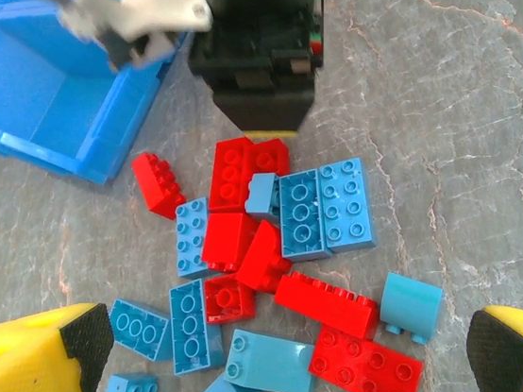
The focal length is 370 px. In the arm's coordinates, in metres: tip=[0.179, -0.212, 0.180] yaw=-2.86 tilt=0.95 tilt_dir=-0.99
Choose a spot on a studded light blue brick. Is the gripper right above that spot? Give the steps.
Studded light blue brick: at (142, 327)
Spot straight below the gripper: (398, 341)
Error right in the picture ≈ -0.195 m
Error up in the picture ≈ 0.014 m
Picture right, in the arm's axes = (cos(yaw), sin(yaw)) = (cos(-2.86), sin(-2.86)) = (-0.961, -0.278)
Picture up, in the arm's axes = (-sin(yaw), cos(yaw)) = (0.278, -0.961)
Move = error right × picture right + error up × picture up = -0.195 × (-0.961, -0.278) + 0.014 × (0.278, -0.961) = (0.191, 0.041) m
New position = tip + move = (0.179, -0.212) + (0.191, 0.041) = (0.370, -0.171) m
Distance to move = √(0.191² + 0.041²) = 0.195 m
Lined up (within 0.02 m)? 0.195 ≥ 0.02, so no
